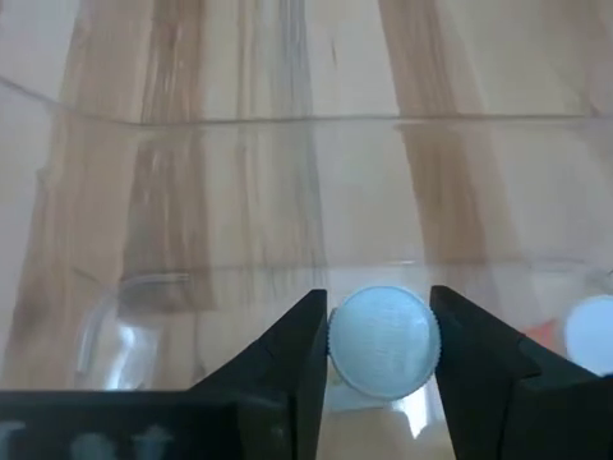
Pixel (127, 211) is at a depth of 20 cm.
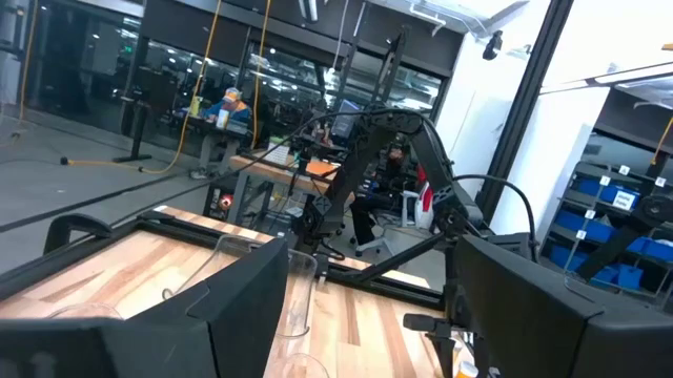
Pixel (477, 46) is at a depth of 443 cm.
